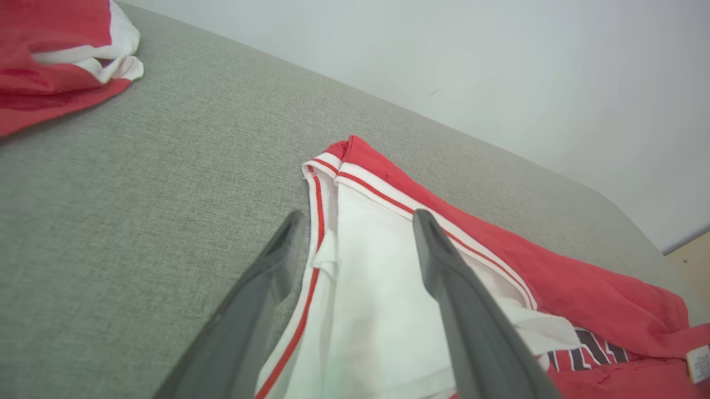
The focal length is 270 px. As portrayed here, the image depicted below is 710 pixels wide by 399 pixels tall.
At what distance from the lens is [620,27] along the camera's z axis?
0.477m

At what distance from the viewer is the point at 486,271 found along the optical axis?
0.650 feet

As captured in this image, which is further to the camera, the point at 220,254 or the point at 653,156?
the point at 653,156

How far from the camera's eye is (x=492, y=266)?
200 mm

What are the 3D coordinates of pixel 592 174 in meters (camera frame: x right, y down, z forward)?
(0.653, -0.103, 0.721)

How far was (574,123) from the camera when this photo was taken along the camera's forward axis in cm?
61.4

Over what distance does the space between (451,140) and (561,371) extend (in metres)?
0.280

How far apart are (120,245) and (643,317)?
0.382 m

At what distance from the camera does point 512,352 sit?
0.059 meters

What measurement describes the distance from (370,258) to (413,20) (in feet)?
1.583

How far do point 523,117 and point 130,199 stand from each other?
2.333ft

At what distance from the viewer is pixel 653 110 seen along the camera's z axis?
23.43 inches

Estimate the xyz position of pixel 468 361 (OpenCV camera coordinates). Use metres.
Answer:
(0.027, 0.035, 0.063)

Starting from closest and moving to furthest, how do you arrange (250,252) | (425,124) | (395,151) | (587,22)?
(250,252) < (395,151) < (425,124) < (587,22)

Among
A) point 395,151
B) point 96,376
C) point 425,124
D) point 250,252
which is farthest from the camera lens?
point 425,124

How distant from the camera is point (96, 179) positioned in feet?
0.448

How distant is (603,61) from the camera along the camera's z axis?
1.704ft

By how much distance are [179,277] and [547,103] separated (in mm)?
732

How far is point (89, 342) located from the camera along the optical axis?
101 mm

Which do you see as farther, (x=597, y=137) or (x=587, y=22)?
(x=597, y=137)

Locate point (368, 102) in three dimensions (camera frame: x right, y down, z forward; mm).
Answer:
(15, -139, 340)

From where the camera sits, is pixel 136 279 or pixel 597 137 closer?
pixel 136 279

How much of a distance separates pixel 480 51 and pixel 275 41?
383 mm
